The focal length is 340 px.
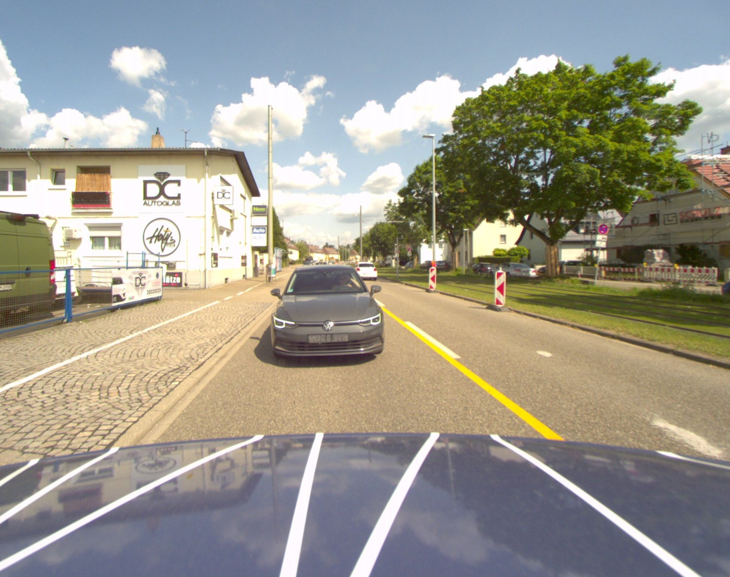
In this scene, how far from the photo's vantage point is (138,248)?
16319mm

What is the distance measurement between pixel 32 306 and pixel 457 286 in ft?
65.7

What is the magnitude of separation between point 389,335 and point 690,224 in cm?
3314

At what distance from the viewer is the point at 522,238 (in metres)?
52.6

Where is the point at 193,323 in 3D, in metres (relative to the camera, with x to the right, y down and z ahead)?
(-4.53, 0.91, 8.48)

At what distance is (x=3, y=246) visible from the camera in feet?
20.7

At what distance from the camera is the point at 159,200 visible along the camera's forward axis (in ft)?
53.1

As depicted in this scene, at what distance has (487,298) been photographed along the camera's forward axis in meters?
15.2

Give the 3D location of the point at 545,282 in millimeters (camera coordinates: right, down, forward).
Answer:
(10866, -455, 22860)

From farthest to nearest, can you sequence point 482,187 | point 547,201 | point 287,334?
1. point 482,187
2. point 547,201
3. point 287,334

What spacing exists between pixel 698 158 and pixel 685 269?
531 inches

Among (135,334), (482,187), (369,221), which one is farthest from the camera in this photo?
(369,221)

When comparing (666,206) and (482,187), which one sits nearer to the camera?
(482,187)

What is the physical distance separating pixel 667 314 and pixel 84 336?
15.9 meters

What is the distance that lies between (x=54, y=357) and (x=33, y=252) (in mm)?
3756

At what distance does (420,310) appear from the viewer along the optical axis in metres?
11.3

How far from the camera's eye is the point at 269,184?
2232cm

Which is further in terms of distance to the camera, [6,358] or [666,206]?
[666,206]

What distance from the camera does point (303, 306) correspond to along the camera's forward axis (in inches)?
219

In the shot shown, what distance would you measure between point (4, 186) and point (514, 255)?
49504mm

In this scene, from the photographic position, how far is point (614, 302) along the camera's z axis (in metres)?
14.8

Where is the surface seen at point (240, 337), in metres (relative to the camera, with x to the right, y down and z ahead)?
(-2.78, 1.07, 7.27)

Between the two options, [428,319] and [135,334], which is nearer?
[135,334]
